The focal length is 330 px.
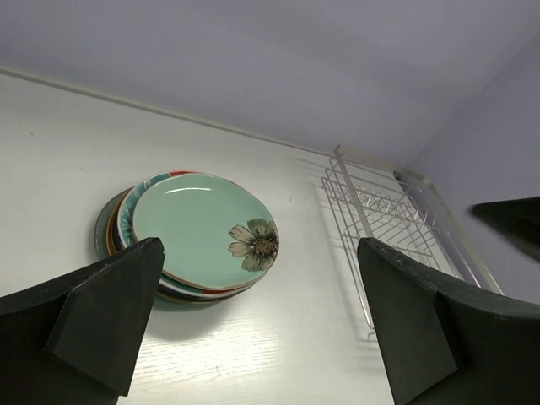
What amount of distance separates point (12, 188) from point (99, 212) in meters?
0.107

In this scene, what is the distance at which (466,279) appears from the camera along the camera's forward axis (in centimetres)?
83.0

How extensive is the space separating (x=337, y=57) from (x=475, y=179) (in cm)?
49.0

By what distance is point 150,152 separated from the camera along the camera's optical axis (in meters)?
0.592

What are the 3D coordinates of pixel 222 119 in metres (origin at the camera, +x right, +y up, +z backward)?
(-0.120, 0.210, -0.788)

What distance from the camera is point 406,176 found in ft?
3.421

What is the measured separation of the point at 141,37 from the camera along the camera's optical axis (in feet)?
1.997

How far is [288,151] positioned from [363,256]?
692 millimetres

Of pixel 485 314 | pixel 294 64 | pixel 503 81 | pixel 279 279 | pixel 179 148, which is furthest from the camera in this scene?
pixel 503 81

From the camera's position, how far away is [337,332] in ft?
1.669

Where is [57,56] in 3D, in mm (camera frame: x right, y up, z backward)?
(-396, 277, -602)

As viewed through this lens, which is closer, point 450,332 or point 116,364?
point 450,332

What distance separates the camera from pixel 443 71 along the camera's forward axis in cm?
81.8

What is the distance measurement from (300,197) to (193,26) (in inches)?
15.49

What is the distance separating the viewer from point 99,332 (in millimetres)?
96

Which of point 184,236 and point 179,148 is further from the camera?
point 179,148

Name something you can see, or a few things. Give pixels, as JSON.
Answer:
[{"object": "silver wire dish rack", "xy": [395, 225]}]

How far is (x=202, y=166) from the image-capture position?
0.632 metres
